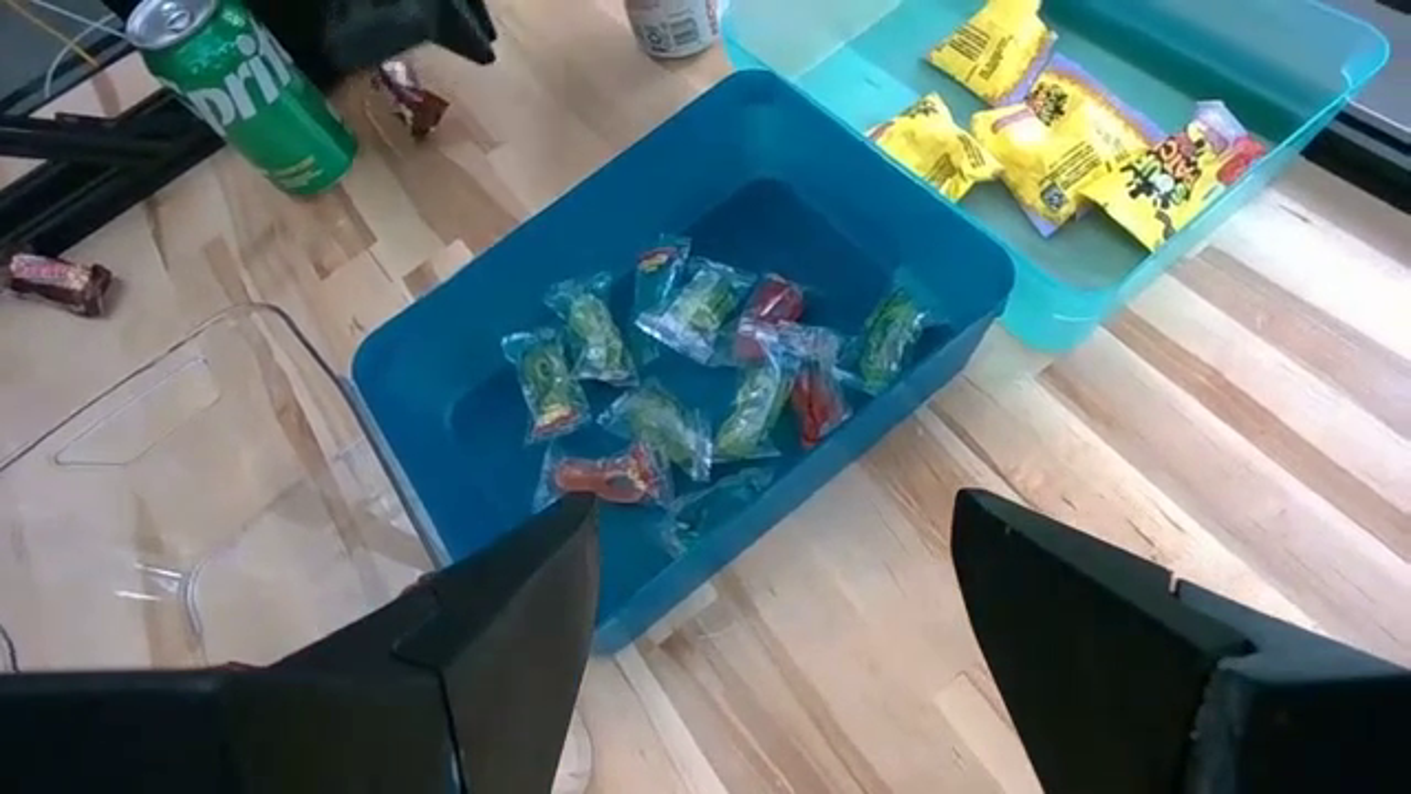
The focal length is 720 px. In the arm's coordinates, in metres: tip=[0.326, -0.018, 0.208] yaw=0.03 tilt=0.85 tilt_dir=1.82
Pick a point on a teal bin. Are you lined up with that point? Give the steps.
Teal bin: at (1275, 56)
Where the gripper would land, going straight down: (866, 669)
Offset right in the image ≈ 0.218 m
Offset up in the image ≈ 0.268 m
Image right, in the arm's axes = (cos(yaw), sin(yaw)) = (cos(0.03), sin(0.03)) = (1.000, 0.030)
Image up, in the arm's axes = (-sin(yaw), cos(yaw)) = (-0.030, 1.000)
Move = offset right × image right + offset up × image up = 0.218 × (1.000, 0.030) + 0.268 × (-0.030, 1.000) = (0.210, 0.275) m
Goal = tip + move = (0.326, -0.018) + (0.210, 0.275) = (0.536, 0.257) m
Distance to move = √(0.210² + 0.275²) = 0.346 m
Lined up (within 0.02 m)? 0.346 ≥ 0.02, so no
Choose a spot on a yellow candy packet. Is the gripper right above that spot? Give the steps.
Yellow candy packet: at (922, 140)
Where the gripper would land, going straight down: (866, 669)
Offset right in the image ≈ 0.054 m
Offset up in the image ≈ 0.266 m
Image right, in the arm's axes = (cos(yaw), sin(yaw)) = (cos(0.03), sin(0.03)) = (1.000, 0.030)
Image up, in the arm's axes = (-sin(yaw), cos(yaw)) = (-0.030, 1.000)
Move = offset right × image right + offset up × image up = 0.054 × (1.000, 0.030) + 0.266 × (-0.030, 1.000) = (0.046, 0.268) m
Goal = tip + move = (0.326, -0.018) + (0.046, 0.268) = (0.372, 0.250) m
Distance to move = √(0.046² + 0.268²) = 0.272 m
Lined up (within 0.02 m)? 0.272 ≥ 0.02, so no
